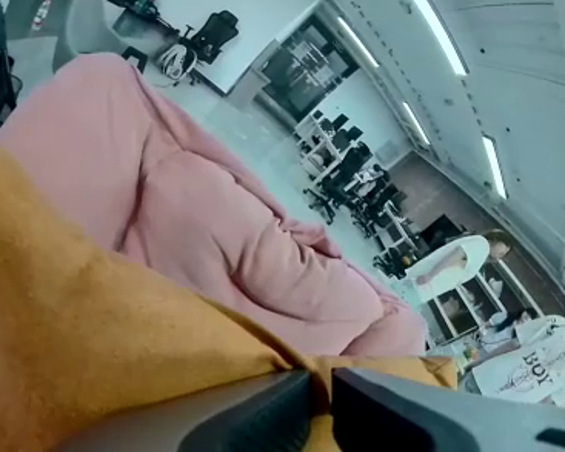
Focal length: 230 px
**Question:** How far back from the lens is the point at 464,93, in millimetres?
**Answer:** 2682 mm

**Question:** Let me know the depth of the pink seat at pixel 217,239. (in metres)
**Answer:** 0.243 m

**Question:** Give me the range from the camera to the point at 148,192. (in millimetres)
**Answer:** 227 mm

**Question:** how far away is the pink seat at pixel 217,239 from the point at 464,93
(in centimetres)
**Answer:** 420.8 cm

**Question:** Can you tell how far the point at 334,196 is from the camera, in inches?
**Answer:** 134.9 in

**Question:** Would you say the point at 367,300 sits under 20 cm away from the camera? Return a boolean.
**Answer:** false

